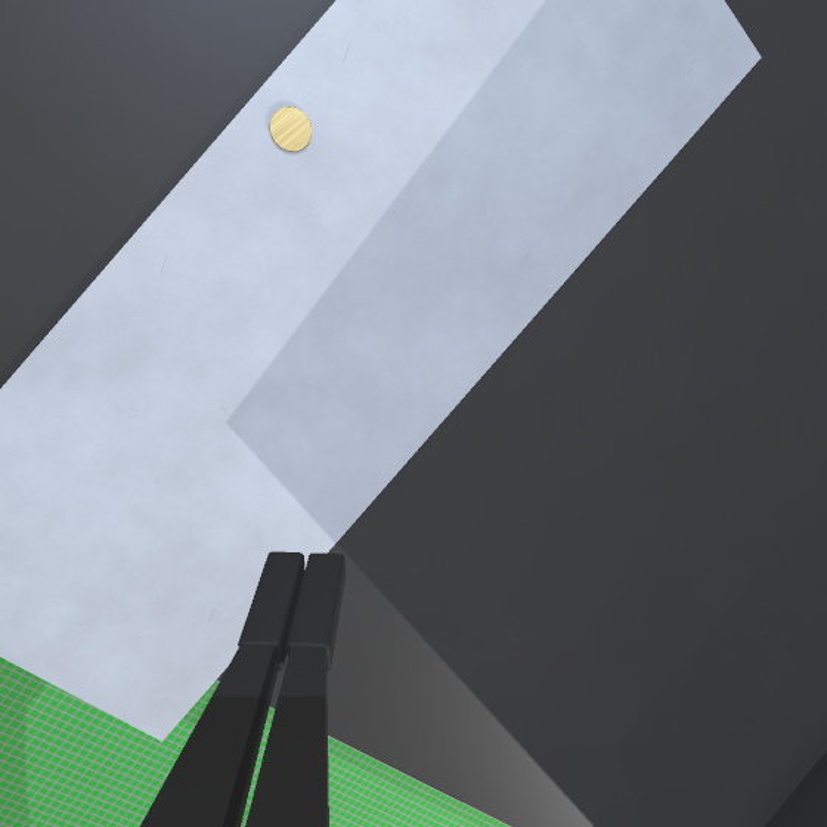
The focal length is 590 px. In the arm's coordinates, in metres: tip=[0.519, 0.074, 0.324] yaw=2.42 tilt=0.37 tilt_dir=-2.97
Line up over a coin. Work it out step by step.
Coin: pixel (290, 129)
Going straight down, the gripper lands at: (284, 384)
Gap right in the picture: about 0.005 m
Gap up in the picture: about 0.141 m
Picture right, in the arm's axes = (cos(yaw), sin(yaw)) = (cos(2.42), sin(2.42)) = (-0.751, 0.661)
Picture up, in the arm's axes = (-sin(yaw), cos(yaw)) = (-0.661, -0.751)
Move = gap right * picture right + gap up * picture up = 0.005 * (-0.751, 0.661) + 0.141 * (-0.661, -0.751) = (-0.097, -0.103) m
New position = tip + move = (0.519, 0.074) + (-0.097, -0.103) = (0.422, -0.029) m
Distance to move = sqrt((-0.097)^2 + (-0.103)^2) = 0.141 m
Lined up already (within 0.02 m)? 0.141 >= 0.02, so no
